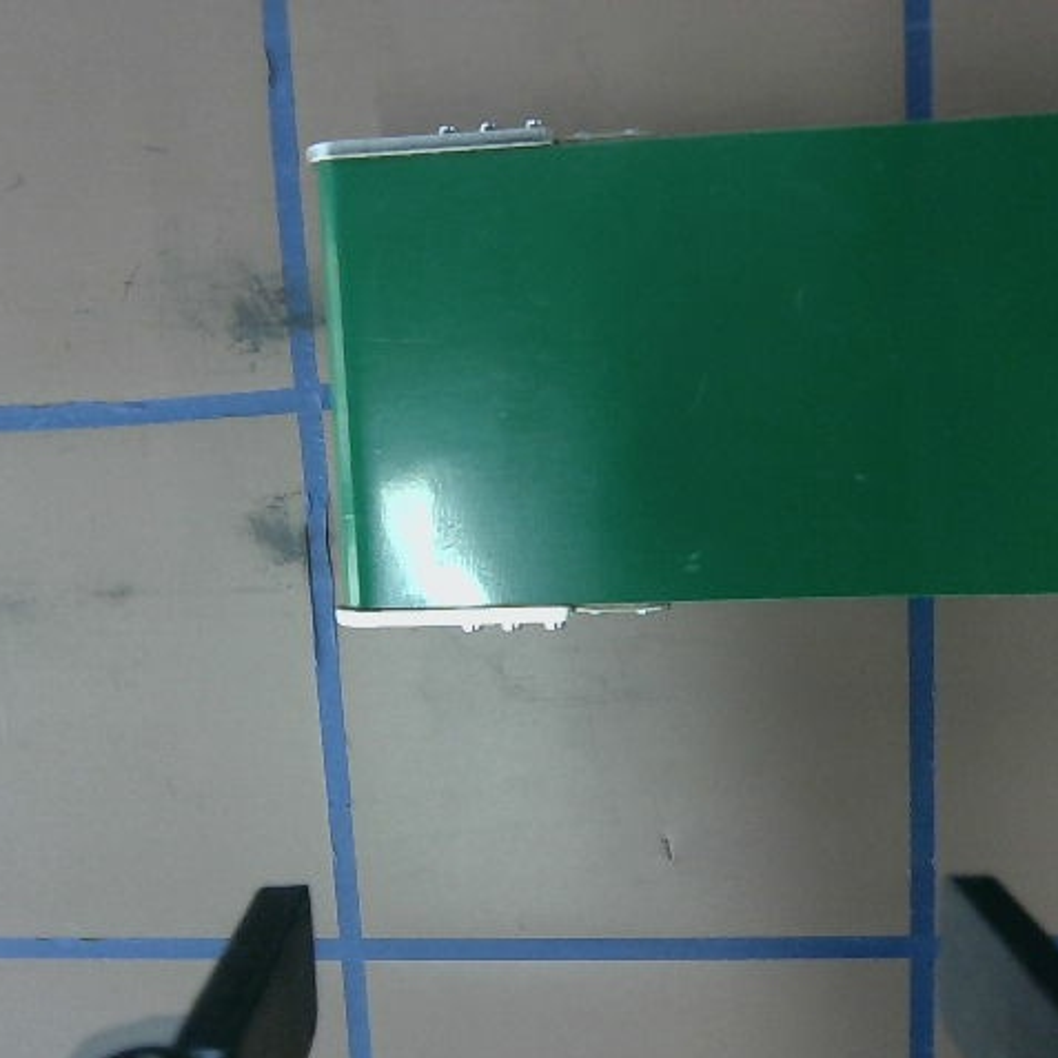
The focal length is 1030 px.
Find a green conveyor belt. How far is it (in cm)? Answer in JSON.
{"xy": [777, 358], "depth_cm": 33.4}
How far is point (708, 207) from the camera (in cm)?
32.9
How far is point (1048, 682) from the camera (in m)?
0.404
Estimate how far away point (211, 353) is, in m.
0.418
